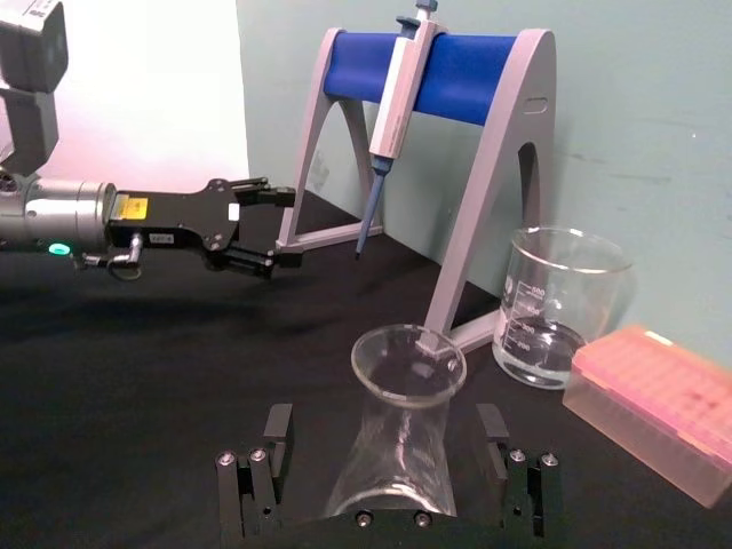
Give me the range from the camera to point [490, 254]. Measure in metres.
Its depth is about 0.521 m.

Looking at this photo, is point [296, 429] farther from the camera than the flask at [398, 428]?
yes

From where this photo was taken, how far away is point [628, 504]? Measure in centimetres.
Approximately 28.9 cm.

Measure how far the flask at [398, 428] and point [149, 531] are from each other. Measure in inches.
I'd say 7.1 in.

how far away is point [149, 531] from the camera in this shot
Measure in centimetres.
It's roughly 25.6 cm from the lens.

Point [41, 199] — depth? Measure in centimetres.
Somewhere near 32.4 cm.

